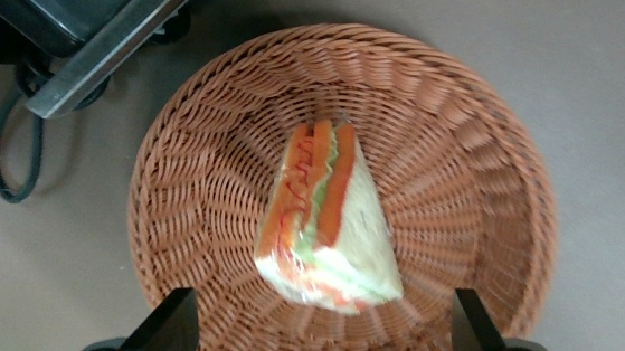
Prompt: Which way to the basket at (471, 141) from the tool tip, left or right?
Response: right

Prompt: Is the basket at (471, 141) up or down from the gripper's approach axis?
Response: up

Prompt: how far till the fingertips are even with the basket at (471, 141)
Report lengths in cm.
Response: 14.7 centimetres

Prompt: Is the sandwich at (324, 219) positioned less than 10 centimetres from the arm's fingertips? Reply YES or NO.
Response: YES

